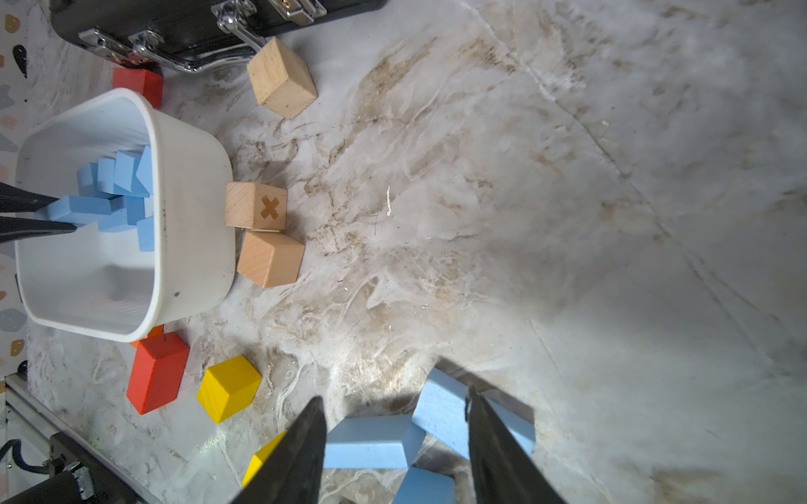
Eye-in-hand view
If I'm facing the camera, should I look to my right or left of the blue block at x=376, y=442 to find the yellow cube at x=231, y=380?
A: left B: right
B
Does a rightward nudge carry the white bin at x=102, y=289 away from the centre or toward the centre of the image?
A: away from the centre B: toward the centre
B
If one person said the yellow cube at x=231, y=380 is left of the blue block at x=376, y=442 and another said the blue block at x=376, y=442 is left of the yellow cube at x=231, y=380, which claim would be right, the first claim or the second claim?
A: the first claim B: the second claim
A
